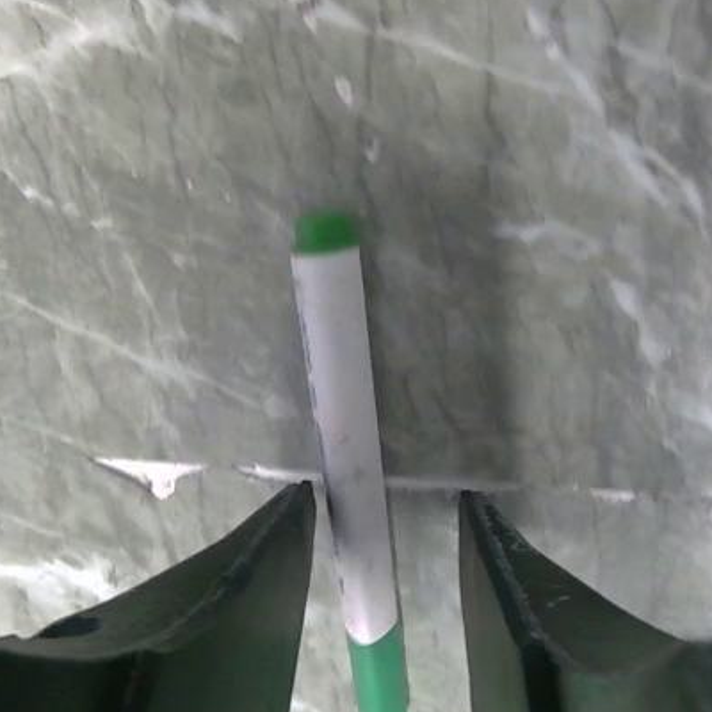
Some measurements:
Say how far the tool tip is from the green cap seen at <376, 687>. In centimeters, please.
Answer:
The green cap seen at <376, 687> is 4.3 centimeters away.
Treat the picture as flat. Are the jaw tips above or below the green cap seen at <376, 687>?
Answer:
The jaw tips appear above the green cap seen at <376, 687> in the picture.
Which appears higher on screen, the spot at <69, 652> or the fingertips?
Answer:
The fingertips are higher in the camera image.
